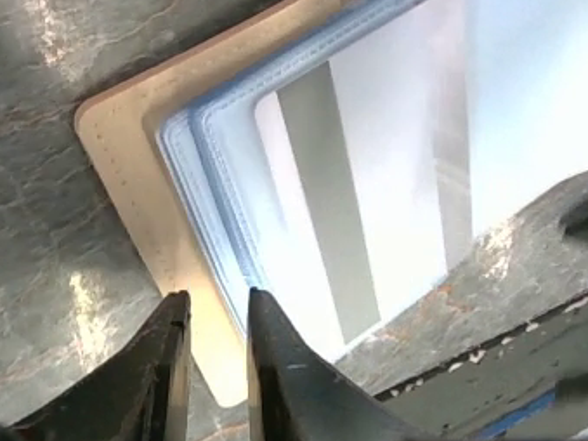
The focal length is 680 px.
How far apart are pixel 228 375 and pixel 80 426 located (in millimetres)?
111

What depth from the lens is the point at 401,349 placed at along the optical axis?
23.7cm

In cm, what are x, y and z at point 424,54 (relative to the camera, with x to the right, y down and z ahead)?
(2.8, -3.6, 15.2)

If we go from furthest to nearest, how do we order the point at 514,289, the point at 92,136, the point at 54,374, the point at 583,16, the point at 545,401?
the point at 545,401 > the point at 514,289 > the point at 583,16 > the point at 54,374 > the point at 92,136

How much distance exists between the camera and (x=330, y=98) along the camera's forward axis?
5.56 inches

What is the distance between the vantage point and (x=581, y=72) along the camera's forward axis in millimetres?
194

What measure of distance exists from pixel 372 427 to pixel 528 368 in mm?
251

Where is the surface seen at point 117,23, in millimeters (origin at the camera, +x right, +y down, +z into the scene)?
(-31, -35, 118)

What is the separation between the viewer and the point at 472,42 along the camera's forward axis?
0.160 meters

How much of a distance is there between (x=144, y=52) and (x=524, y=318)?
0.210m

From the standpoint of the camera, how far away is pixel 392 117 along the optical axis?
0.510 ft

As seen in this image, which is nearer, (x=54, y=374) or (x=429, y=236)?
(x=54, y=374)

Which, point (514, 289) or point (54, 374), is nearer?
point (54, 374)

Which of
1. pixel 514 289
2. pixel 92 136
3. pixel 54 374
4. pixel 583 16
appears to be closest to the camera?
pixel 92 136

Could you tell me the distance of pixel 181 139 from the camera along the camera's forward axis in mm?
129

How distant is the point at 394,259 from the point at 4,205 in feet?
0.336

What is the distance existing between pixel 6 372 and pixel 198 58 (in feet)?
0.260

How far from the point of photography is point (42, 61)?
11.3 centimetres

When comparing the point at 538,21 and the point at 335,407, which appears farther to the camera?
the point at 538,21

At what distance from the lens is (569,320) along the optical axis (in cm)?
30.5

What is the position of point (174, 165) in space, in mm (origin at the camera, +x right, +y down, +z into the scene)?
(-24, -11, 131)

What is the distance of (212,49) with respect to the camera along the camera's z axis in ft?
0.426

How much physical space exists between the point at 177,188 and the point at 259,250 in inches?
1.06
